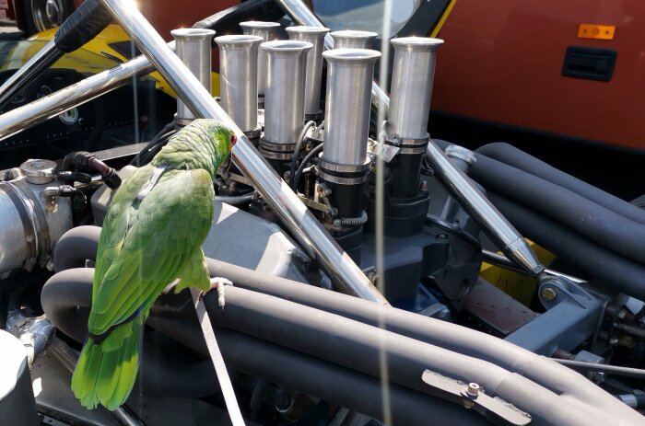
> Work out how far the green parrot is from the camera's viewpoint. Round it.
1.0 m
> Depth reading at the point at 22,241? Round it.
1.2 m
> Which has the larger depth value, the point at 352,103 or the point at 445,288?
the point at 445,288
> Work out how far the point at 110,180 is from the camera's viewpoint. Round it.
1.2 m
